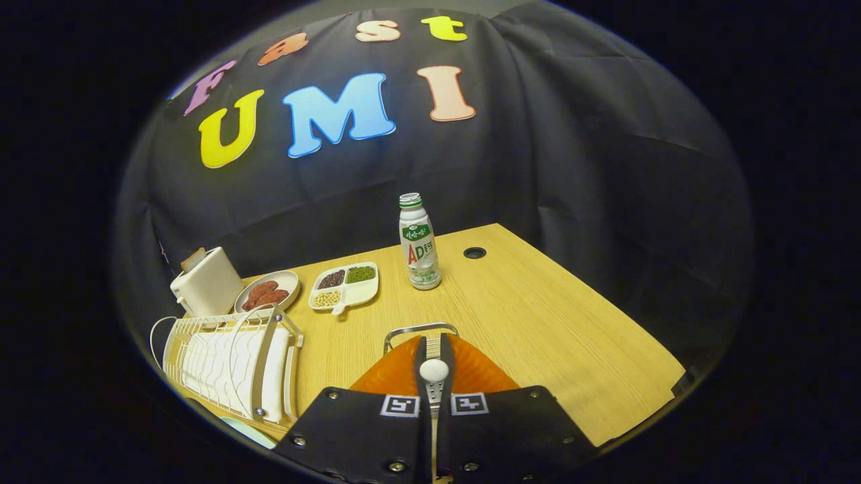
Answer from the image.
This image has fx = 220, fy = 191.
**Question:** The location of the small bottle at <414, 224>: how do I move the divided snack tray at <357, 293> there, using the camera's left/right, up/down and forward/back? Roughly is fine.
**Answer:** Right 116 millimetres / up 140 millimetres / back 61 millimetres.

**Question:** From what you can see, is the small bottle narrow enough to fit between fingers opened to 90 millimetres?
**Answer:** Yes.

